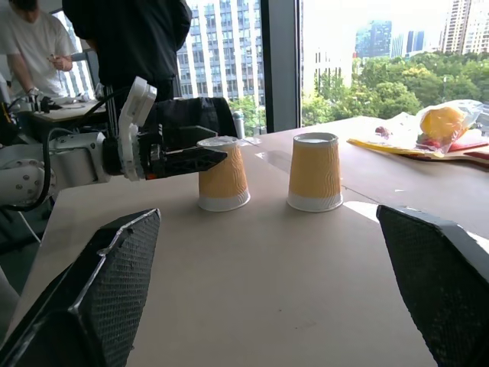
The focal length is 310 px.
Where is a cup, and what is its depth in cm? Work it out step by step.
Pixel: (315, 185)
Edges: (290, 172), (339, 172)
Size in pixels = 339 - 290 = 49 px
Actual size: about 6.1 cm
Distance = focal length * actual size / size in pixels = 310 * 6.1 / 49 = 38.6 cm
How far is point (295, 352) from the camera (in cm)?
20.6
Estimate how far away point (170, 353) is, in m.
0.216
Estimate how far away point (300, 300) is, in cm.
25.0
